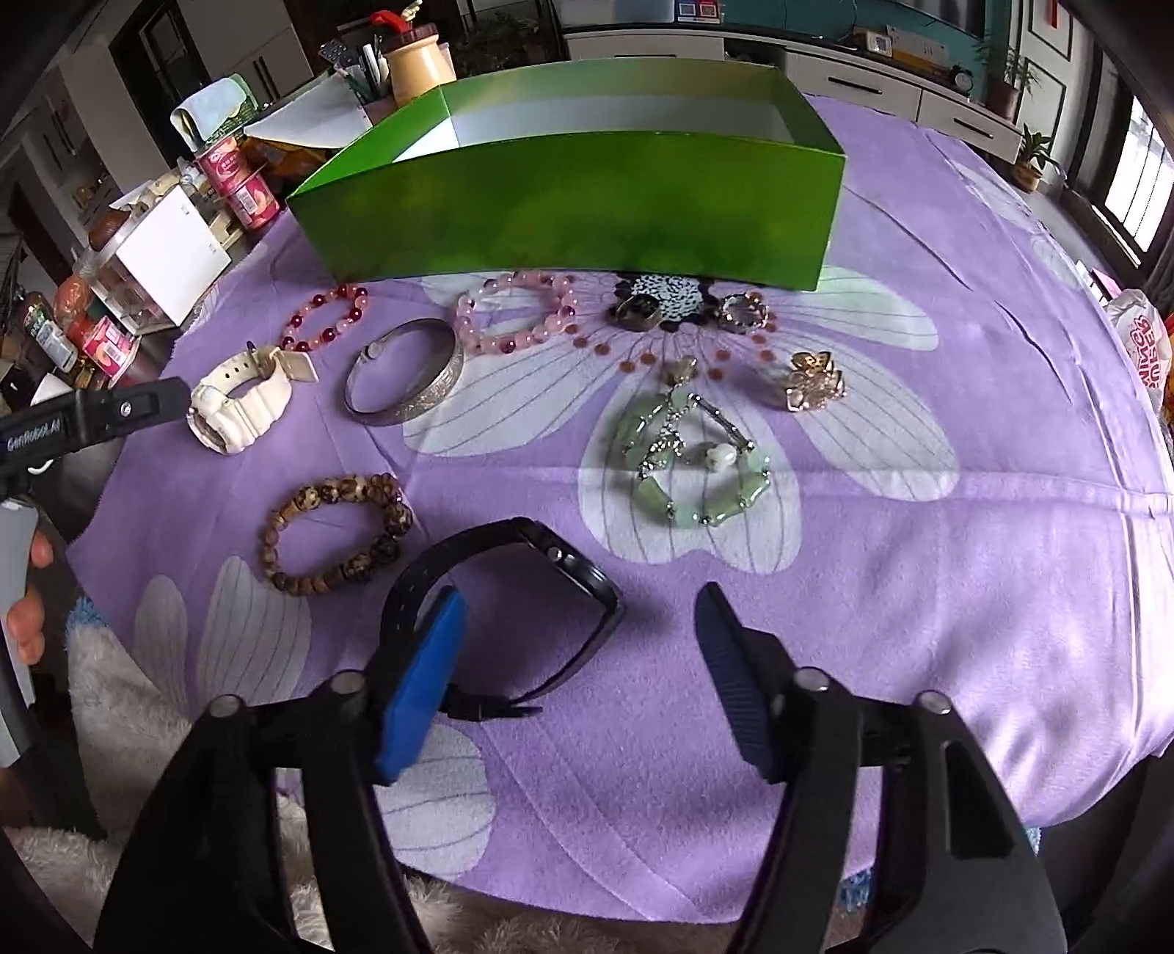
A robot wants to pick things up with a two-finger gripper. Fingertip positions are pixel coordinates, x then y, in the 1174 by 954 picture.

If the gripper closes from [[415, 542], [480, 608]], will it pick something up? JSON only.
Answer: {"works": true}

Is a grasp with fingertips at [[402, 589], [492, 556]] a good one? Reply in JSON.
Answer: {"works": false, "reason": "too_narrow"}

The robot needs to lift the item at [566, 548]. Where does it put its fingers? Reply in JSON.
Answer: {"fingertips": [[421, 540], [479, 602]]}

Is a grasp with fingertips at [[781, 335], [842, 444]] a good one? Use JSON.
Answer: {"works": true}

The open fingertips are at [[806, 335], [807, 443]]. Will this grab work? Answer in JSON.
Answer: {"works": true}

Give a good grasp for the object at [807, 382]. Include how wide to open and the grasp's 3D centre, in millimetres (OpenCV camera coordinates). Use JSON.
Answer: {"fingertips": [[807, 348], [817, 426]], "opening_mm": 39, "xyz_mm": [88, -35, 153]}

